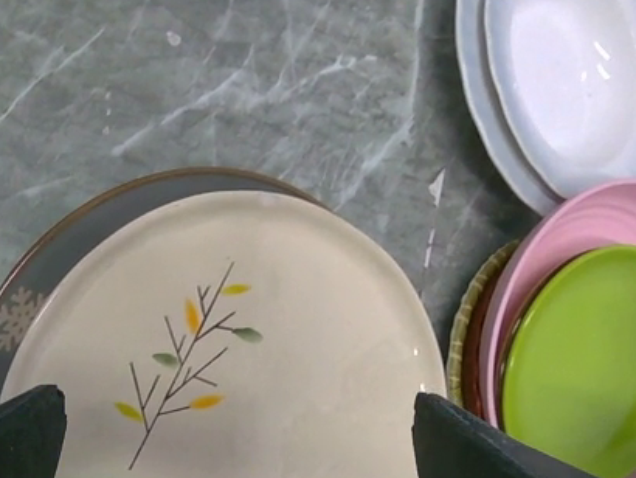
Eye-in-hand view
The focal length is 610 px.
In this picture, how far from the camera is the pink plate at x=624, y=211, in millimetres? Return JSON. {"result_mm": 358}
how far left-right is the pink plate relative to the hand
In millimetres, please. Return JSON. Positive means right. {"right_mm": 219}
